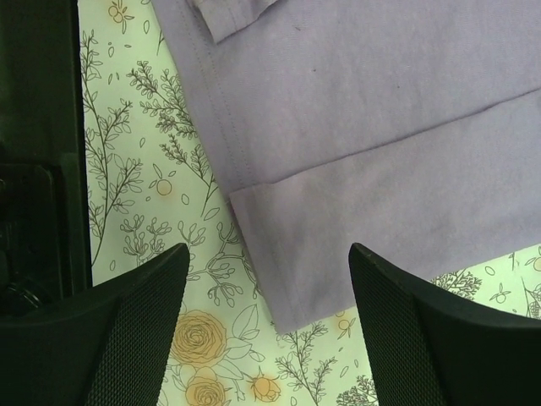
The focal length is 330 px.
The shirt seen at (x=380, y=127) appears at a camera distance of 0.18 meters.
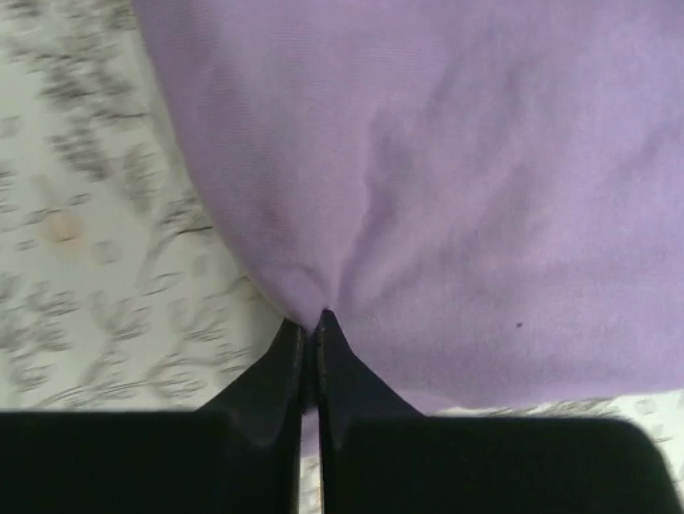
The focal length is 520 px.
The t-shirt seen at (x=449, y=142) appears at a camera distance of 0.14 meters.
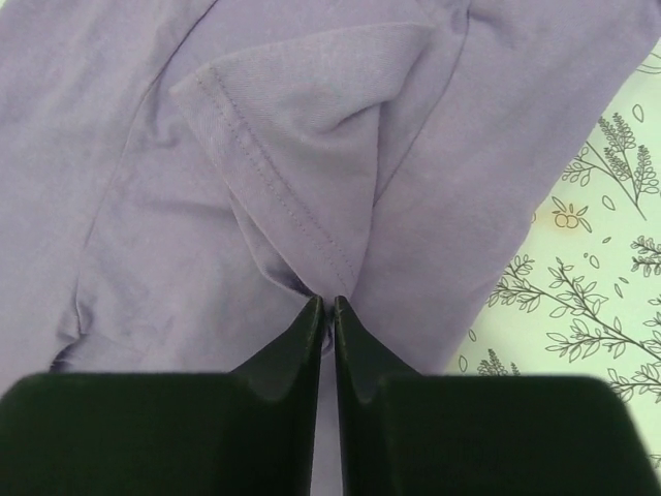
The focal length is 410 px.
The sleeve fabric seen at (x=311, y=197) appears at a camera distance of 0.15 meters.
